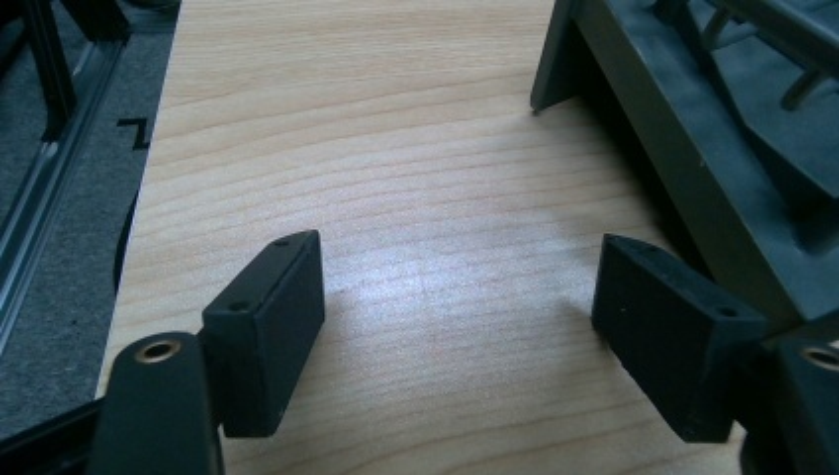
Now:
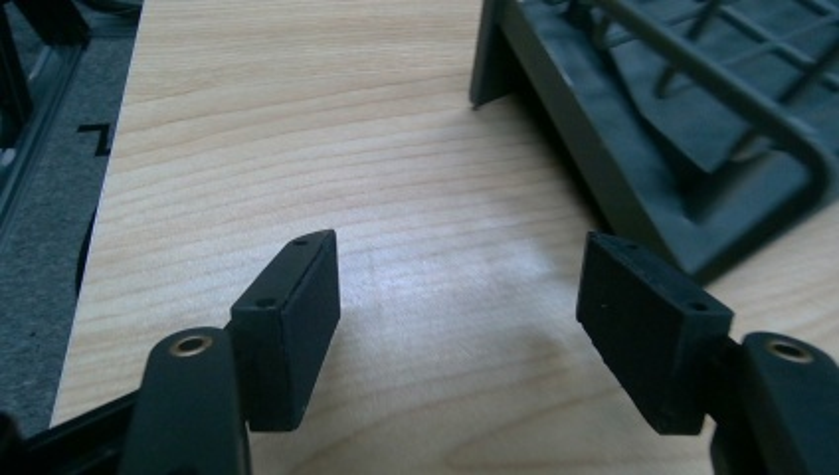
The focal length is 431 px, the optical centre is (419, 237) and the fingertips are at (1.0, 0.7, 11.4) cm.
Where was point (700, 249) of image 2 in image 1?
[820, 288]
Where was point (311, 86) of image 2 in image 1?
[356, 87]
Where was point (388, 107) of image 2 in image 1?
[440, 112]
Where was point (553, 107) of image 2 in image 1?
[636, 116]
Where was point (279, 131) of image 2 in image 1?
[323, 138]
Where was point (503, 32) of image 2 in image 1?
[578, 28]
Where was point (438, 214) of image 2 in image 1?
[496, 234]
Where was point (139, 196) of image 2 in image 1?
[175, 208]
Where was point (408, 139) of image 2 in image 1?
[462, 147]
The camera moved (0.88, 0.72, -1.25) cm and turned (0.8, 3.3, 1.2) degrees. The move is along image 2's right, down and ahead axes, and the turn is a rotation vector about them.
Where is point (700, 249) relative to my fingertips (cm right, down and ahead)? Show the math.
Same point in image 1: (820, 288)
Lens distortion: small
Without the rotation = (820, 288) rotated by (-0.8, -3.3, -1.2) degrees = (778, 284)
Disparity in x = 778 - 700 = 78 px
Pixels from centre = 778 - 419 = 359 px
Depth = (focal length * move right - pixels from centre * move ahead) / disparity = (431 * 0.88 - 359 * (-1.25)) / 78 = (379.28 - (-448.75)) / 78 = 828.03 / 78 = 10.6 cm
Right of the camera = (x - centre x) * depth / focal length = (700 - 419) * 10.6 / 431 = 6.9 cm
Down from the camera = (y - centre y) * depth / focal length = (249 - 237) * 10.6 / 431 = 0.3 cm
Offset = (right, down, depth) - fingertips = (6.9, 0.3, 10.6) - (1.0, 0.7, 11.4) = (5.9, -0.4, -0.8) cm
Would the fingertips close on that exact spot? no
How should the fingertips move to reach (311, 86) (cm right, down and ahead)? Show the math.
Same point in image 1: (356, 87)
Lens distortion: small
Without the rotation = (356, 87) rotated by (-0.8, -3.3, -1.2) degrees = (328, 94)
Disparity in x = 328 - 311 = 17 px
Pixels from centre = 328 - 419 = -91 px
Depth = (focal length * move right - pixels from centre * move ahead) / disparity = (431 * 0.88 - (-91) * (-1.25)) / 17 = (379.28 - 113.75) / 17 = 265.53 / 17 = 15.6 cm
Right of the camera = (x - centre x) * depth / focal length = (311 - 419) * 15.6 / 431 = -3.9 cm
Down from the camera = (y - centre y) * depth / focal length = (86 - 237) * 15.6 / 431 = -5.5 cm
Offset = (right, down, depth) - fingertips = (-3.9, -5.5, 15.6) - (1.0, 0.7, 11.4) = (-4.9, -6.2, 4.2) cm
Would the fingertips close on that exact spot? no
